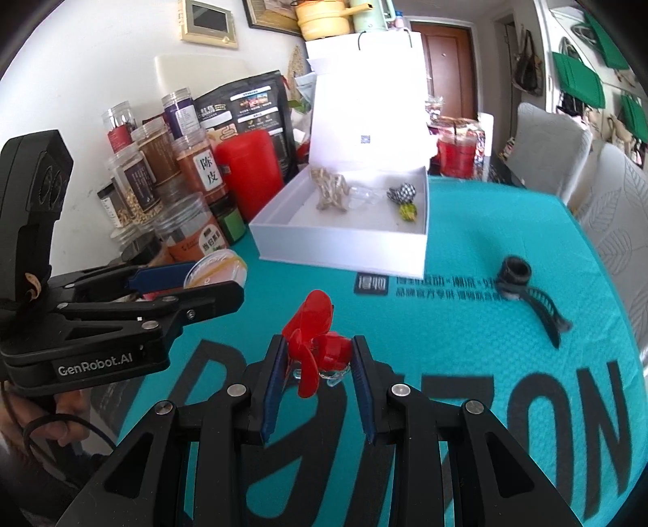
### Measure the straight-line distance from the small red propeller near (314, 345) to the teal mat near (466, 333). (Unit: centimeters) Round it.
18 cm

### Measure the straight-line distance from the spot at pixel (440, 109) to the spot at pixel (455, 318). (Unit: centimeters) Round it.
82 cm

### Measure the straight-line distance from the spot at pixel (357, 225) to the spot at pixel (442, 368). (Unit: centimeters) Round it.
24 cm

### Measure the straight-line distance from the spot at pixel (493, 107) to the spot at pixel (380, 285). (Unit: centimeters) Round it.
356 cm

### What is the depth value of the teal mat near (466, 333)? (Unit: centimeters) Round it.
21 cm

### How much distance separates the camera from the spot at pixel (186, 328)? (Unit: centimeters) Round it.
28 cm

